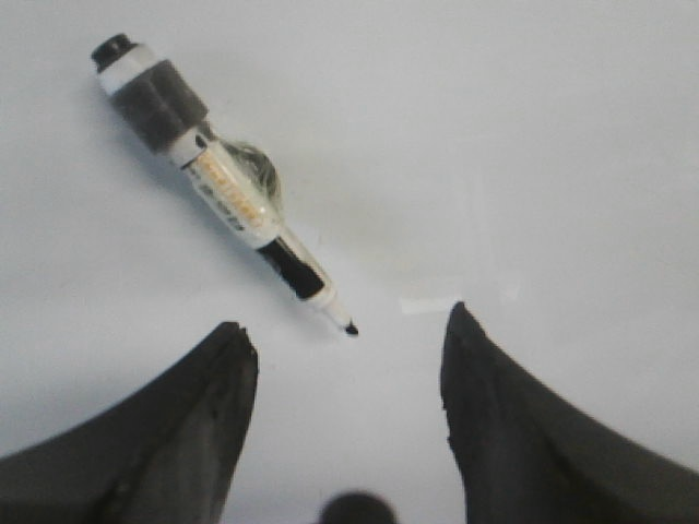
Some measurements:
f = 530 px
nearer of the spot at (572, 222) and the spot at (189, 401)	the spot at (189, 401)
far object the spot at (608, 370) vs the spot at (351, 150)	the spot at (608, 370)
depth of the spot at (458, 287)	24.6 centimetres
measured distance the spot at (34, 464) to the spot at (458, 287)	20.0 centimetres
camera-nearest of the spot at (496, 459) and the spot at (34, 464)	the spot at (34, 464)
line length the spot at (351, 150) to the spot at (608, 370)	19.1 centimetres
